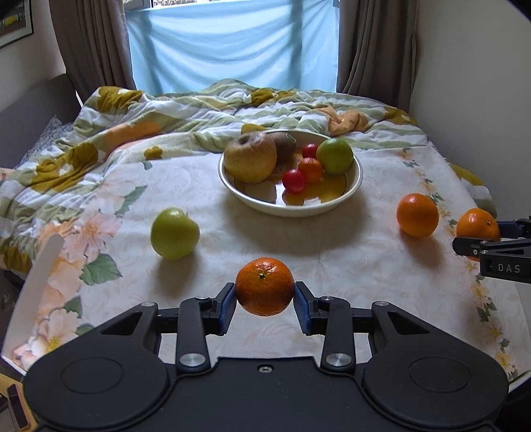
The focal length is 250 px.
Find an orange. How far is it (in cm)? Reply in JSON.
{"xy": [264, 282], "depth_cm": 13.1}
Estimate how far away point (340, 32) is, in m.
0.981
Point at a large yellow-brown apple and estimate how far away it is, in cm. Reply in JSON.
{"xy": [249, 158], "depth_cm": 29.2}
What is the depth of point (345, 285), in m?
0.236
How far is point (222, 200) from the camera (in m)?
0.324
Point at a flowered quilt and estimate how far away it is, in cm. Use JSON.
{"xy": [137, 155], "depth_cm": 69.8}
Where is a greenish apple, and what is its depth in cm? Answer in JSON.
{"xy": [174, 233], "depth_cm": 23.6}
